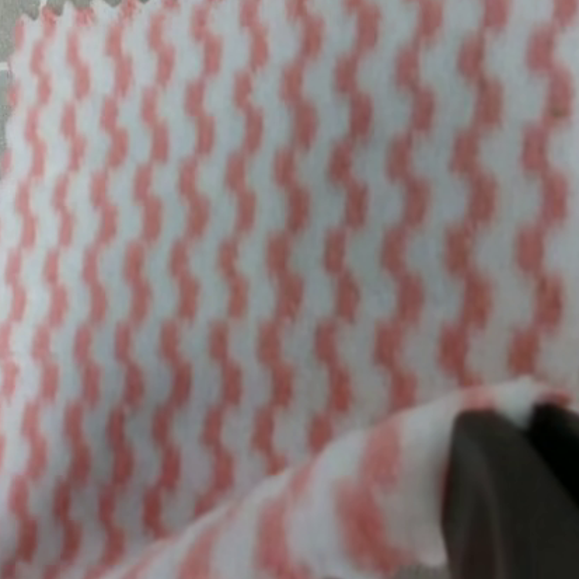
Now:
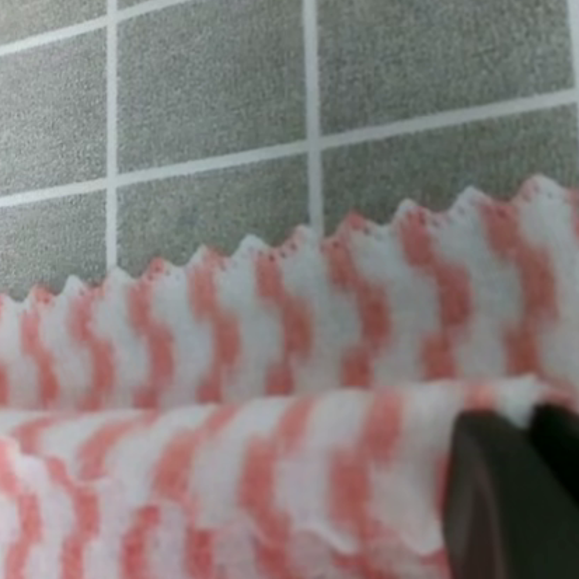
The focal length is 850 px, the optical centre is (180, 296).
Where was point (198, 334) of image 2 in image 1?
[405, 12]
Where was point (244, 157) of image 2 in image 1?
out of view
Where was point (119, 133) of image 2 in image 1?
out of view
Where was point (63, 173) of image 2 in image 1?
out of view
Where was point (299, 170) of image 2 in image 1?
out of view
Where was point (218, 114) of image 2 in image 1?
out of view
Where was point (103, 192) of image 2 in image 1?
out of view
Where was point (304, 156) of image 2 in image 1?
out of view
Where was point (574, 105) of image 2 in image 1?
out of view
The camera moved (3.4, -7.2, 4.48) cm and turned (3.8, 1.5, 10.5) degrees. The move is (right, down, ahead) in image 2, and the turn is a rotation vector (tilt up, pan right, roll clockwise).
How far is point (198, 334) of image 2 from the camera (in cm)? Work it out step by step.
Same point in image 1: (405, 12)
Lens distortion: small
With the camera's turn undone = (405, 12) rotated by (-3.8, -1.5, -10.5) degrees = (328, 42)
Disparity in y = 42 - 334 = -292 px
Pixels from centre = 42 - 296 = -254 px
Depth = (focal length * move down - pixels from centre * move ahead) / disparity = (850 * (-7.2) - (-254) * 4.48) / (-292) = (-6120 - (-1137.92)) / (-292) = -4982.08 / (-292) = 17.1 cm
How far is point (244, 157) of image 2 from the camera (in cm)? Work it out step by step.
Same point in image 1: out of view, so can't triangulate
Depth: about 17.5 cm
